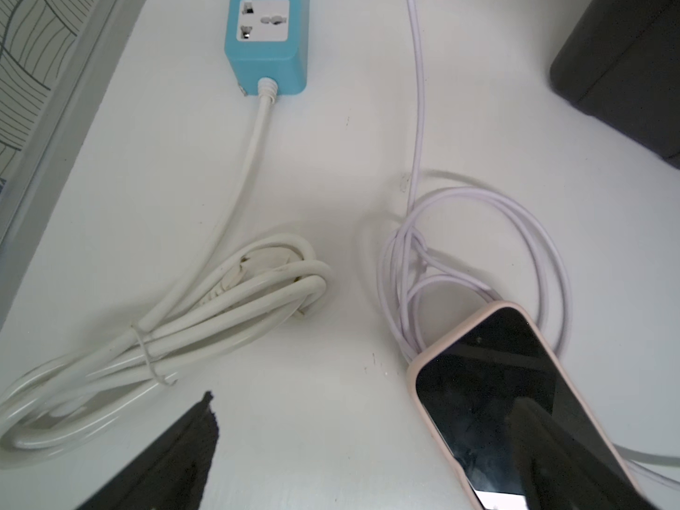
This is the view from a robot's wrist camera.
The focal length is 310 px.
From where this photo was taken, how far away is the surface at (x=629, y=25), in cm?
14.7 centimetres
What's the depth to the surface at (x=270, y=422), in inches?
7.2 inches
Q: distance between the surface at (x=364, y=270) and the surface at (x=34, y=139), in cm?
27.8 centimetres
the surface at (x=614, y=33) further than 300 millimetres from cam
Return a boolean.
false
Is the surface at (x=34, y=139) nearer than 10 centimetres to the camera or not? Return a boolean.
false
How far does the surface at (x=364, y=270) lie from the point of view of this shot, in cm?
19.7 centimetres
